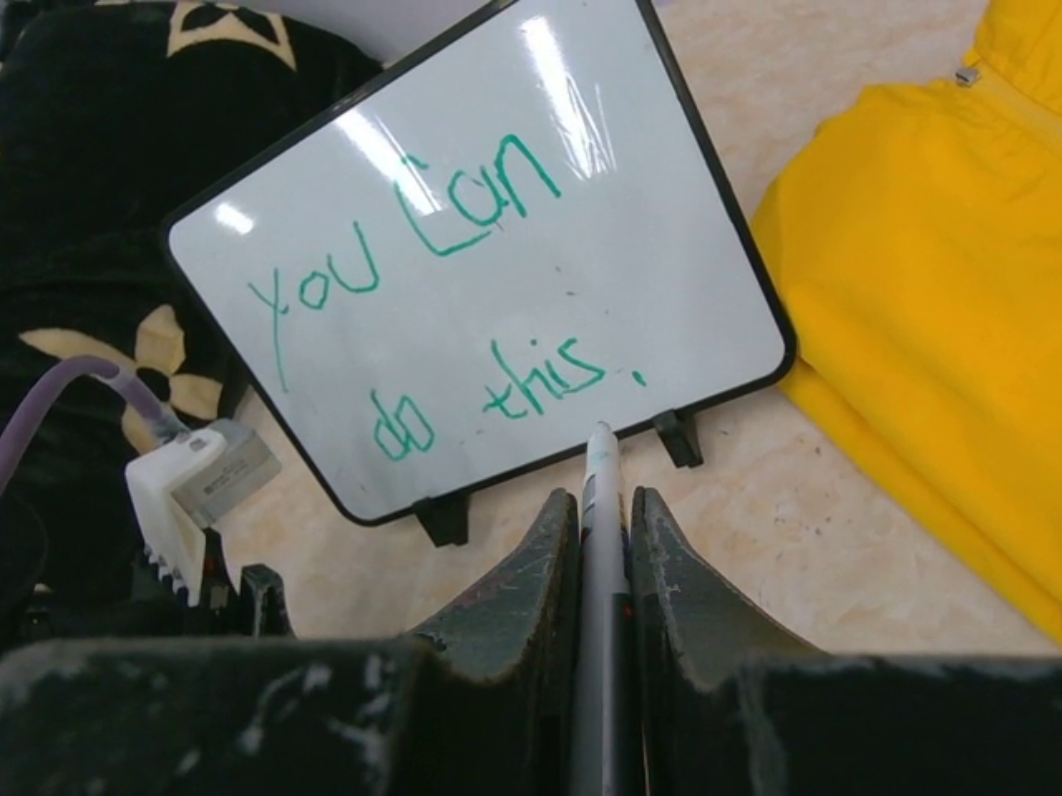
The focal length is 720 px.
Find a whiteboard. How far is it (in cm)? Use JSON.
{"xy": [472, 266], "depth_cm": 36.4}
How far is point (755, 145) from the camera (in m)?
0.496
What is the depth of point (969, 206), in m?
0.345
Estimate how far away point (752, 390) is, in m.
0.362
